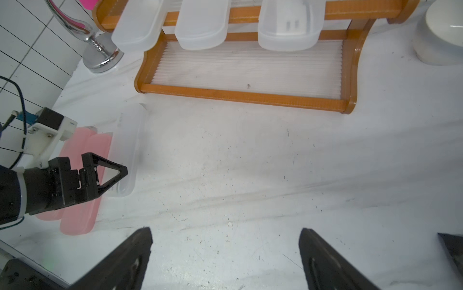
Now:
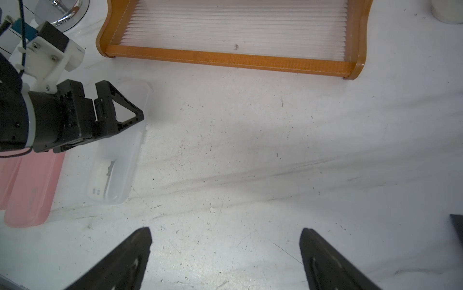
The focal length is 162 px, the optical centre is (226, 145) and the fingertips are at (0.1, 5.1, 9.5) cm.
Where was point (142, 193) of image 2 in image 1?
[171, 208]
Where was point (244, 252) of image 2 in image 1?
[257, 261]
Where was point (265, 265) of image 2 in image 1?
[275, 273]
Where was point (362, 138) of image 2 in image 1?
[358, 164]
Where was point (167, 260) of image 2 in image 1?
[193, 266]
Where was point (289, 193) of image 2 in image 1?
[296, 211]
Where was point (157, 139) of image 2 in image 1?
[183, 162]
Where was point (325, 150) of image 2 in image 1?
[326, 174]
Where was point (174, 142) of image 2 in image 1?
[197, 165]
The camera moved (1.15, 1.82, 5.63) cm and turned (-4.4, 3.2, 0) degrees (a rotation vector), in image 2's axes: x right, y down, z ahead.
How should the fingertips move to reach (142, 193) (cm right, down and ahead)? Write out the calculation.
In image 1: (171, 208)
Lens distortion: small
With the camera's turn undone = (171, 208) rotated by (4.4, -3.2, 0) degrees = (162, 195)
Parallax in x = 162 - 142 = 20 px
Pixels from centre = 162 - 226 = -64 px
Depth = (focal length * move right - pixels from centre * move ahead) / parallax = (162 * 1.15 - (-64) * 5.63) / 20 = (186.3 - (-360.32)) / 20 = 546.62 / 20 = 27.3 cm
Right of the camera ~ -14.2 cm
Down from the camera ~ 7.6 cm
Offset = (right, down, depth) - fingertips = (-14.2, 7.6, 27.3) - (0.1, 5.1, 9.5) = (-14.3, 2.5, 17.8) cm
Is that point where the fingertips would close? no
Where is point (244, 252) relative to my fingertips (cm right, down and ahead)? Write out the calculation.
In image 1: (257, 261)
Lens distortion: small, but non-square pixels can throw off triangulation
Depth by eye ~ 22.6 cm
Right of the camera ~ 2.5 cm
Down from the camera ~ 13.9 cm
Offset = (right, down, depth) - fingertips = (2.5, 13.9, 22.6) - (0.1, 5.1, 9.5) = (2.4, 8.8, 13.1) cm
Is that point where the fingertips would close? no
